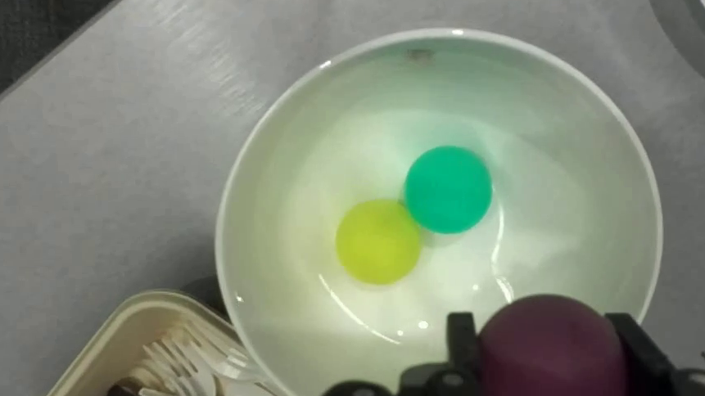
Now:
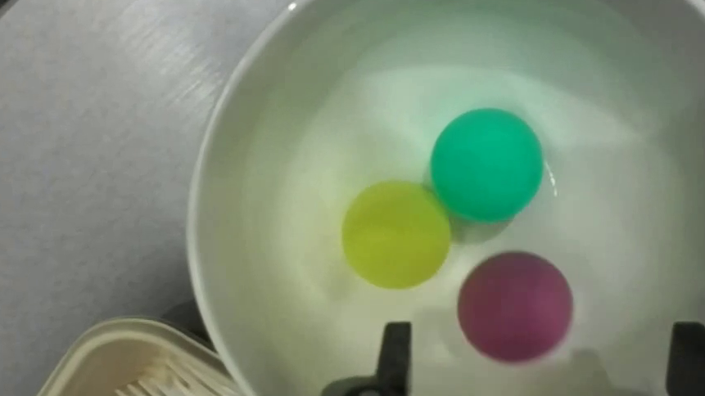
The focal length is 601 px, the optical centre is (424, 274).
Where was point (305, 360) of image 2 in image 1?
[297, 331]
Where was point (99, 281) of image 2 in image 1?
[133, 257]
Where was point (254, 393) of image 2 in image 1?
[260, 358]
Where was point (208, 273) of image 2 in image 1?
[229, 262]
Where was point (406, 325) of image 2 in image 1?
on the gripper
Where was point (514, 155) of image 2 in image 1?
[470, 184]
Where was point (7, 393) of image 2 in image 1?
[51, 342]
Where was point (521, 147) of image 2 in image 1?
[476, 177]
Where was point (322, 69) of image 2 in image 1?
[324, 113]
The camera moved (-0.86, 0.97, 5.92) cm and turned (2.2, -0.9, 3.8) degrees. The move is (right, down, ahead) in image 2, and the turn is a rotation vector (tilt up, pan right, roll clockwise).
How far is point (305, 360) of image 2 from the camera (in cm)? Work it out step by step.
Match in image 1: (297, 331)
Lens distortion: small
Without the rotation = (297, 331) rotated by (-2.2, 0.9, -3.8) degrees = (311, 362)
Shift in x = 311 - 305 = 6 px, too small to triangulate
Estimated depth ≈ 21.6 cm
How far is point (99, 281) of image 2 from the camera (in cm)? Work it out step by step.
Match in image 1: (133, 257)
Lens distortion: small
Without the rotation = (133, 257) rotated by (-2.2, 0.9, -3.8) degrees = (145, 299)
Shift in x = 145 - 99 = 46 px
Pixels from centre = 145 - 424 = -279 px
Depth = (focal length * move right - pixels from centre * move ahead) / shift = (601 * (-0.86) - (-279) * 5.92) / 46 = (-516.86 - (-1651.68)) / 46 = 1134.82 / 46 = 24.7 cm
